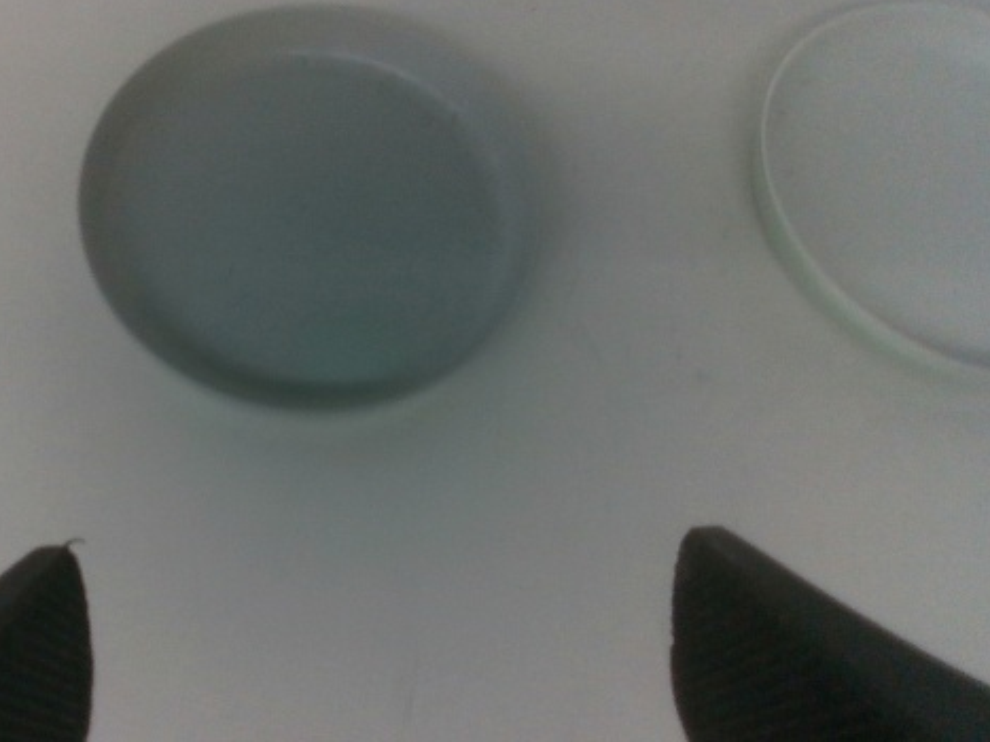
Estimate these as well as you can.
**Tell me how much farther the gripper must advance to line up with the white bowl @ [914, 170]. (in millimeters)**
Approximately 323 millimeters

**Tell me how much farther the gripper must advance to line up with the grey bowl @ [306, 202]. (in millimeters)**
Approximately 292 millimeters

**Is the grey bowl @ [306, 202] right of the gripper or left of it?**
Left

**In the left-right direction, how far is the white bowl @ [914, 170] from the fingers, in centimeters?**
Right by 25 centimeters

